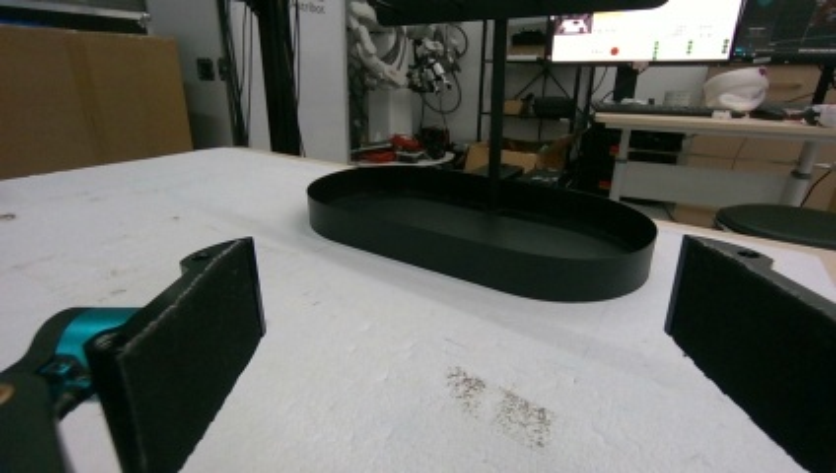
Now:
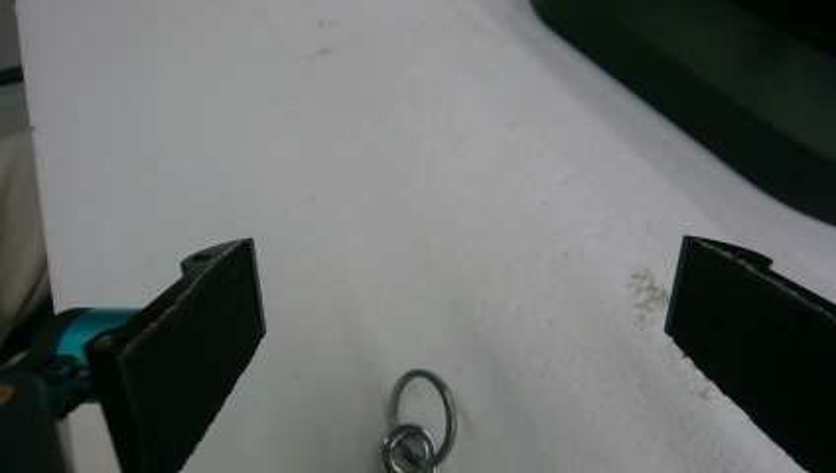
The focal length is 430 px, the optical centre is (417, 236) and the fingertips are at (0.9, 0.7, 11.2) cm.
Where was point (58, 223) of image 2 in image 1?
out of view
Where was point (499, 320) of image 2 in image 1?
[336, 454]
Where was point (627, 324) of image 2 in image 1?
[457, 413]
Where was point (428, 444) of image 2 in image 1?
out of view
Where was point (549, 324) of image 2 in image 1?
[387, 440]
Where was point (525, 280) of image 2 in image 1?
[354, 412]
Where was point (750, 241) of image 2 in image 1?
[530, 328]
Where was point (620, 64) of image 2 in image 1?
[388, 245]
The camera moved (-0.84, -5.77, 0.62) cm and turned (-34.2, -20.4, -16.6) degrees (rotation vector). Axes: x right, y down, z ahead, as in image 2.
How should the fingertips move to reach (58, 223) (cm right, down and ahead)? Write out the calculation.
Match in image 1: out of view, so can't triangulate
Depth by eye ≈ 19.0 cm
Right of the camera = (x - centre x) · depth / focal length = (58 - 417) · 19.0 / 430 = -15.9 cm
Down from the camera = (y - centre y) · depth / focal length = (223 - 236) · 19.0 / 430 = -0.6 cm
Offset = (right, down, depth) - fingertips = (-15.9, -0.6, 19.0) - (0.9, 0.7, 11.2) = (-16.8, -1.3, 7.8) cm
Would closing now pinch that exact spot? no
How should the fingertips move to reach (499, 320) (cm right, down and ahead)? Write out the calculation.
Match in image 1: (336, 454)
Lens distortion: small
With the camera's turn undone = (336, 454) rotated by (34.2, 20.4, 16.6) degrees = (477, 174)
Parallax in y = 174 - 320 = -146 px
Pixels from centre = 174 - 236 = -62 px
Depth = (focal length · move down - pixels from centre · move ahead) / parallax = (430 · (-5.77) - (-62) · 0.62) / (-146) = (-2481.1 - (-38.44)) / (-146) = -2442.66 / (-146) = 16.7 cm
Right of the camera = (x - centre x) · depth / focal length = (499 - 417) · 16.7 / 430 = 3.2 cm
Down from the camera = (y - centre y) · depth / focal length = (320 - 236) · 16.7 / 430 = 3.3 cm
Offset = (right, down, depth) - fingertips = (3.2, 3.3, 16.7) - (0.9, 0.7, 11.2) = (2.3, 2.6, 5.5) cm
Would closing now pinch that exact spot? no
